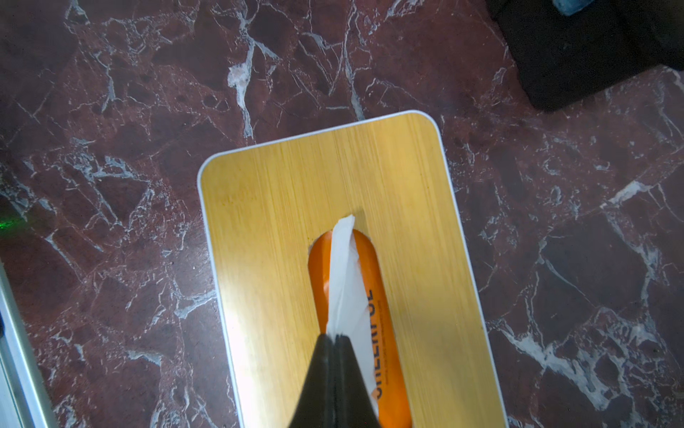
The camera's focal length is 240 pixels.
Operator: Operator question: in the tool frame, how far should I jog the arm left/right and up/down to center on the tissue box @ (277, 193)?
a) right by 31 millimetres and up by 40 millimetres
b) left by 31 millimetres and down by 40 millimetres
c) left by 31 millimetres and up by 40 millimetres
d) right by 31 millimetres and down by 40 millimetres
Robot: c
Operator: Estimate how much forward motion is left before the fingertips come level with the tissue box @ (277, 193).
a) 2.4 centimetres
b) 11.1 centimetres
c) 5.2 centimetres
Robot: c
